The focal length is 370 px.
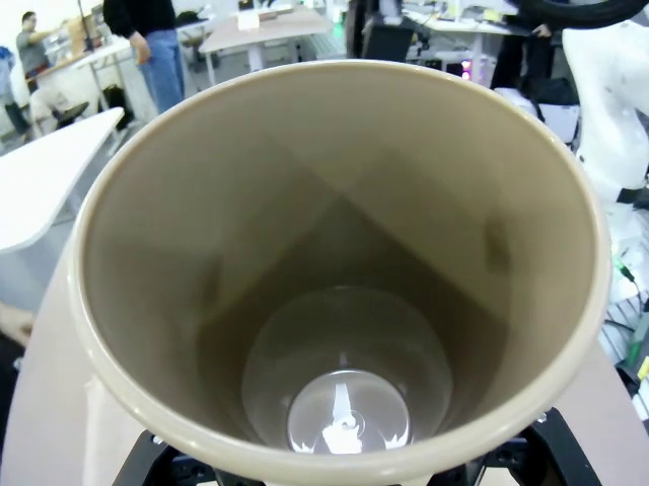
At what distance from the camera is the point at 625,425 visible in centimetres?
21.7

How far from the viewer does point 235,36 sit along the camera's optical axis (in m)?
1.444

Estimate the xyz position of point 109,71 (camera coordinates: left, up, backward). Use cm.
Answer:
(216.8, 187.1, -278.0)

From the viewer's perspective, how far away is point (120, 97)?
2959mm

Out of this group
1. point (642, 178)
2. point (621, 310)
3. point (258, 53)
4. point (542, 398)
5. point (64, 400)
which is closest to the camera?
point (542, 398)

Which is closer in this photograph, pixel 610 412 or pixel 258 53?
pixel 610 412

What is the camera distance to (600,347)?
27.3 centimetres

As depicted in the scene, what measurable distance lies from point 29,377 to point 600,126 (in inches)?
29.32

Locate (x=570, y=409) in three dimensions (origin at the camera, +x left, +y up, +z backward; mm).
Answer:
(-197, -121, -240)

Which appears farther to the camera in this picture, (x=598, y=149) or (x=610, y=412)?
(x=598, y=149)

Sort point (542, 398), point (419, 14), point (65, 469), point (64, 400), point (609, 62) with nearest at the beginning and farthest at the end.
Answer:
point (542, 398) < point (65, 469) < point (64, 400) < point (609, 62) < point (419, 14)

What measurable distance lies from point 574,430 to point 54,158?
43.21 inches

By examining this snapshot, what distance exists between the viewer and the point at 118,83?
2892 millimetres

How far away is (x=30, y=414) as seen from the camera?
254 millimetres

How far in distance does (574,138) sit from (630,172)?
181.2cm

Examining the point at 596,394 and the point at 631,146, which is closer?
the point at 596,394

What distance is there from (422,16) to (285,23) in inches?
31.81

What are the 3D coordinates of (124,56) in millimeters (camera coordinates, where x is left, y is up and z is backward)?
(1854, 1855, -2557)

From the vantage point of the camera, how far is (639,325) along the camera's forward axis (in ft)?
1.297

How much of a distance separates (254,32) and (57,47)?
3206mm

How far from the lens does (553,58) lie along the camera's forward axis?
78.55 inches

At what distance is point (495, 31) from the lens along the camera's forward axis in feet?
4.933

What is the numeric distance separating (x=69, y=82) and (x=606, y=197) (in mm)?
4127
